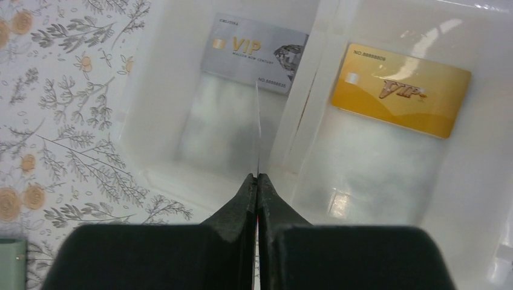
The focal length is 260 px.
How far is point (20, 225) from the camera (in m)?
0.292
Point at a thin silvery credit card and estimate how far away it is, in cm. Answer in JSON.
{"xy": [253, 51], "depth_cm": 23.1}
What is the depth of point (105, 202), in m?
0.269
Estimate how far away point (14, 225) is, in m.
0.294
